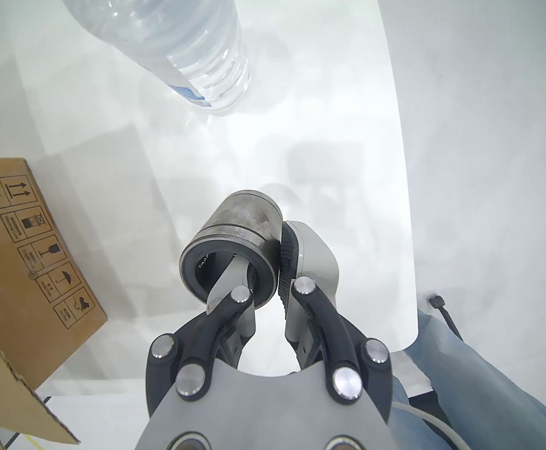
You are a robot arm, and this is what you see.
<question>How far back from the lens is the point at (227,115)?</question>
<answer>212 millimetres</answer>
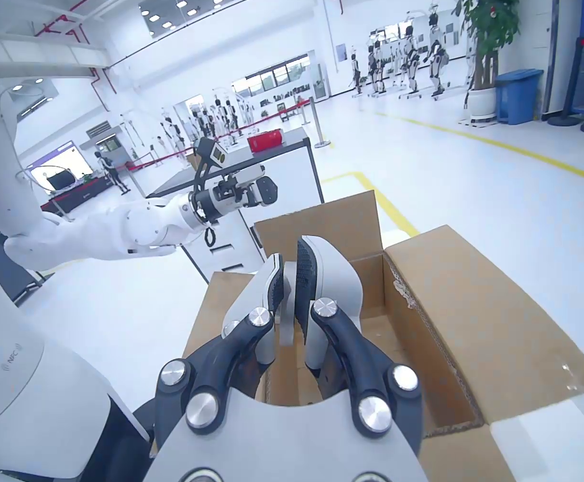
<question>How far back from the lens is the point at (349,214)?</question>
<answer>427 millimetres</answer>
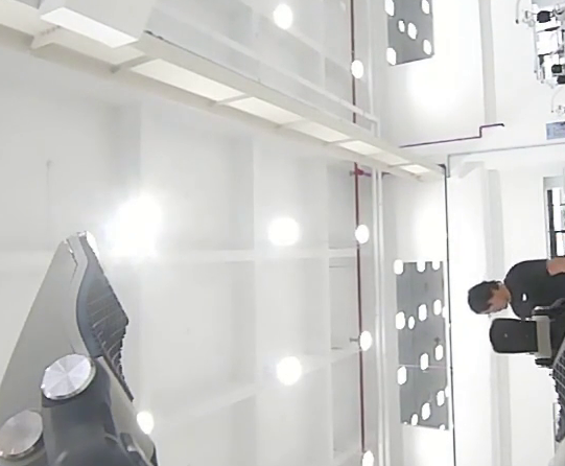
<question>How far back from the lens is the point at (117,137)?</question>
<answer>6668 millimetres</answer>
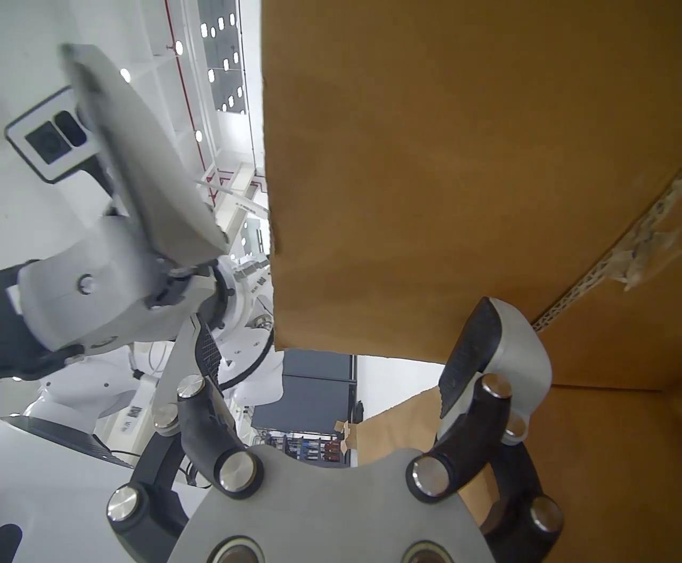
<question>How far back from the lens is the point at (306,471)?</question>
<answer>67 millimetres</answer>
